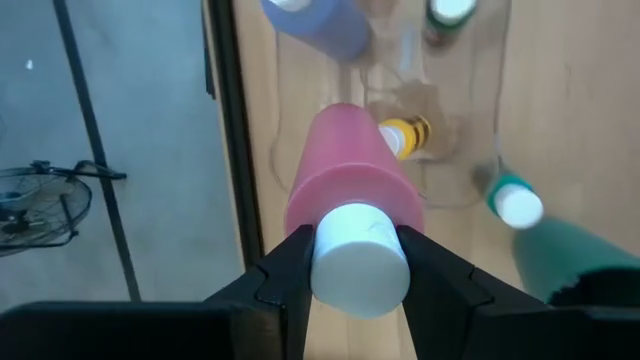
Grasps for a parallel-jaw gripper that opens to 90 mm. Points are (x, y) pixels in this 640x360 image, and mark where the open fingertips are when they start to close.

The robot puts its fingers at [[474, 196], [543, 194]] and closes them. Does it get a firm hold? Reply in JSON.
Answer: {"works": true}

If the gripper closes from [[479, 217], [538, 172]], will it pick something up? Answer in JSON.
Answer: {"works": true}

